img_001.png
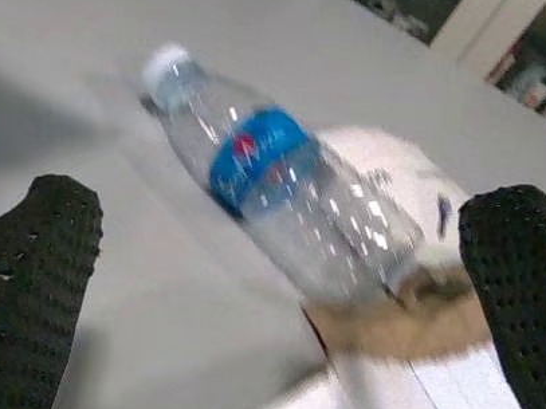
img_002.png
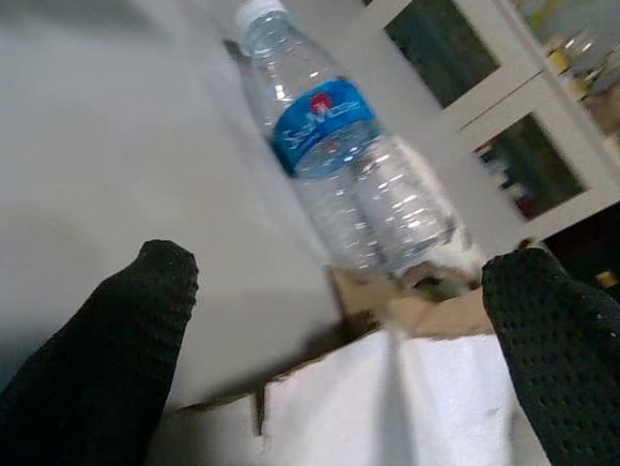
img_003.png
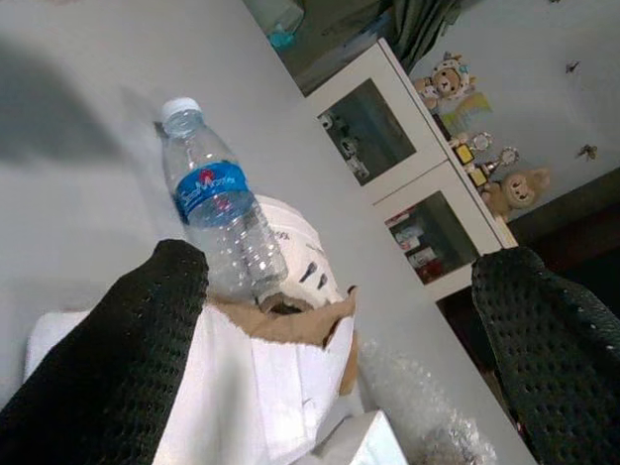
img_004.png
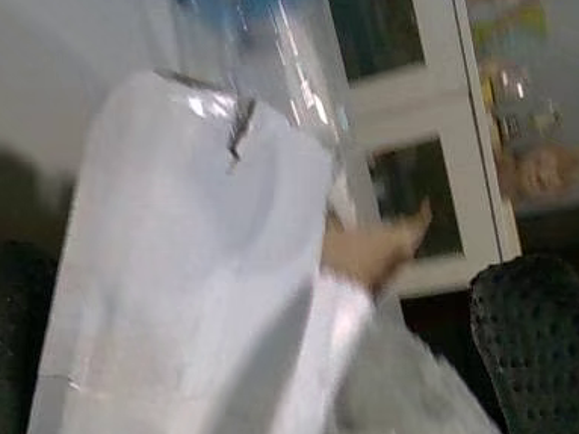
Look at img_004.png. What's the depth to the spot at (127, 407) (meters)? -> 0.075
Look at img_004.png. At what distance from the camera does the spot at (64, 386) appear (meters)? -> 0.068
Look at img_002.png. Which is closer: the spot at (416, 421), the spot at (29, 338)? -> spot at (29, 338)
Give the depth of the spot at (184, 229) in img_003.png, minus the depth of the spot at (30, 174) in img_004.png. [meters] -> 0.168
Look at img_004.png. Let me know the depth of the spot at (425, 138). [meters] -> 1.065
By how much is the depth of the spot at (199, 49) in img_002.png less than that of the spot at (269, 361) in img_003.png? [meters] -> 0.033
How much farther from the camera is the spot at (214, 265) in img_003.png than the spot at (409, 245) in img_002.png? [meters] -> 0.061
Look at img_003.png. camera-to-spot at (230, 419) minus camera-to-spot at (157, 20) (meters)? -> -0.182
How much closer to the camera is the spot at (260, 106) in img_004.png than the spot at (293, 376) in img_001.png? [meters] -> 0.098
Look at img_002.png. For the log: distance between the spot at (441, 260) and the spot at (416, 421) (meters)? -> 0.102
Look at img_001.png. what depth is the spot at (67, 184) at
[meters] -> 0.090
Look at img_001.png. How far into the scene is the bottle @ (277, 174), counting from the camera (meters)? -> 0.228
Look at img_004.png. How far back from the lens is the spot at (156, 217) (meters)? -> 0.075
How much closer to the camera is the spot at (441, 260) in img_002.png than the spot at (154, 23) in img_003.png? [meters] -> 0.152
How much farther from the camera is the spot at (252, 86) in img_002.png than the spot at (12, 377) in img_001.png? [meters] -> 0.159
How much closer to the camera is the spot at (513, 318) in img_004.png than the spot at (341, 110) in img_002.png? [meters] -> 0.106
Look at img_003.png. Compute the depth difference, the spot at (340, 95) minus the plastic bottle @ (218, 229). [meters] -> 0.791
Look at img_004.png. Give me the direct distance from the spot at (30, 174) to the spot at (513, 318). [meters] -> 0.081
